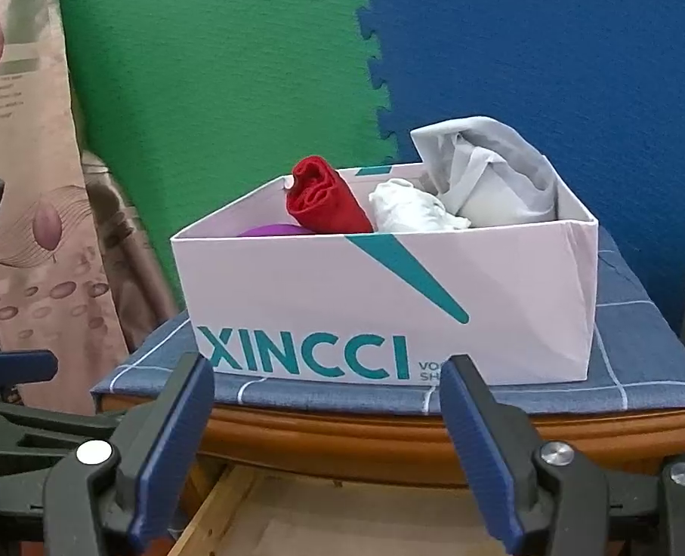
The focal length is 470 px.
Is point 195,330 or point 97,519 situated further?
point 195,330

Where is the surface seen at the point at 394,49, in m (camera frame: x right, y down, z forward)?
(0.074, -0.312, 0.579)

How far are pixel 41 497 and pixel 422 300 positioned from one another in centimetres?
24.0

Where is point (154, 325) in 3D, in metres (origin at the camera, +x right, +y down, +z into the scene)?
(-0.365, 0.098, 0.854)

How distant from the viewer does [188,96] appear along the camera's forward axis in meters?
0.726

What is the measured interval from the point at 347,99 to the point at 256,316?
0.434m

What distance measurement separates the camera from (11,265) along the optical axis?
2.157ft

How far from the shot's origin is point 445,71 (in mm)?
570

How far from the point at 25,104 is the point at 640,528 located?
90.0 centimetres

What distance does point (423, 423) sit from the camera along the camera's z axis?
0.276m

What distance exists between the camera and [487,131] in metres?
0.350

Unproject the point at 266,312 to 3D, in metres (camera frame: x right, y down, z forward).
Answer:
(-0.052, 0.025, 0.321)

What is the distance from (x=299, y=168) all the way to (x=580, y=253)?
0.239 m

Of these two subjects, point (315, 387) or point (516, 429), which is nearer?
point (516, 429)

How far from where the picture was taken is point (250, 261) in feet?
1.000

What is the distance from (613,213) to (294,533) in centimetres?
57.0

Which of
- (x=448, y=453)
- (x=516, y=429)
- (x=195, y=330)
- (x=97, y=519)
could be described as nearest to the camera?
(x=97, y=519)

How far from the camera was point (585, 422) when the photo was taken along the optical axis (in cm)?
24.6

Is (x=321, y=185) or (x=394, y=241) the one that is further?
(x=321, y=185)

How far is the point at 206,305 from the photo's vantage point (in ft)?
1.100

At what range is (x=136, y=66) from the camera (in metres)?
0.728

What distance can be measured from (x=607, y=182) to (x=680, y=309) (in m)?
0.239

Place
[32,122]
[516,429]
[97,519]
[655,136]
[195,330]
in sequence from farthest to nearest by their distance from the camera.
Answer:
[32,122] → [655,136] → [195,330] → [516,429] → [97,519]
